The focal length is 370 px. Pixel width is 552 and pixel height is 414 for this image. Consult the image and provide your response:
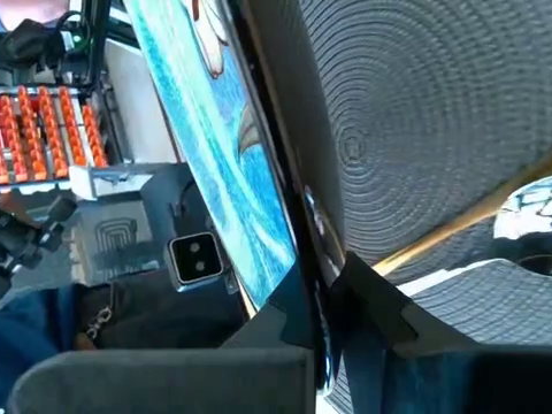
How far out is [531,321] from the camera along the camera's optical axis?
14.5cm

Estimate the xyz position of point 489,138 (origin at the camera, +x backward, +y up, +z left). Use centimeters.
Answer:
(-14.9, 2.8, -8.8)

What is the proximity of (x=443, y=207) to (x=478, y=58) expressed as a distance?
0.065 meters

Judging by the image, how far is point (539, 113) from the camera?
133 mm

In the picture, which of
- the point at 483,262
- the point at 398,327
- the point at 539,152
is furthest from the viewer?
the point at 483,262

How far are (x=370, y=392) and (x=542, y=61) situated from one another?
13.3 centimetres

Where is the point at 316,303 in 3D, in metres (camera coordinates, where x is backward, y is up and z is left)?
(-0.074, -0.019, -0.008)

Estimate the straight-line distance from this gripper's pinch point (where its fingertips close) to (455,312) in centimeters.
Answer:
10.1

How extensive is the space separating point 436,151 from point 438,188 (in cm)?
1.7

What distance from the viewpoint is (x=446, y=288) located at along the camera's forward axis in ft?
0.575

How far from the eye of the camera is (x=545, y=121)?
0.430ft

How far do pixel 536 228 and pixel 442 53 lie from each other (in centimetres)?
8.4

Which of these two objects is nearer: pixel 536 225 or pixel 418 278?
pixel 536 225

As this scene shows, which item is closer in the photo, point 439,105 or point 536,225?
point 536,225

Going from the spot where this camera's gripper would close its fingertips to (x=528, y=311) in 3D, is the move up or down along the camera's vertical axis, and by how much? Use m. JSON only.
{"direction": "down", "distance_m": 0.023}

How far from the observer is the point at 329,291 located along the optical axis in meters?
0.083

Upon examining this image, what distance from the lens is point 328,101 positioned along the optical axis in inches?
8.84

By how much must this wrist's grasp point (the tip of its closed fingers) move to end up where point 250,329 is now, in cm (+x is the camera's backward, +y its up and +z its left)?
(4.5, -0.2, 2.0)

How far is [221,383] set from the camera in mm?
35

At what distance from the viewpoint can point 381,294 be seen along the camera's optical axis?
3.00 inches

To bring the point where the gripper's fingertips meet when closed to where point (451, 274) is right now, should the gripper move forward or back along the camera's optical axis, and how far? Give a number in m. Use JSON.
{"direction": "forward", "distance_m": 0.064}

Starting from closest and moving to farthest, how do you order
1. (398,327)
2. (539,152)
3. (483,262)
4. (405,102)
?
1. (398,327)
2. (539,152)
3. (483,262)
4. (405,102)

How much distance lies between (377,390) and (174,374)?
42mm

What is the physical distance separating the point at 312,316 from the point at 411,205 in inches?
5.29

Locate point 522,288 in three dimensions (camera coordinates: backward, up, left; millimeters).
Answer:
(-146, -33, -100)

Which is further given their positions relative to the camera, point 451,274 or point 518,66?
point 451,274

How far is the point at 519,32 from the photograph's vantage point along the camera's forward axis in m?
0.134
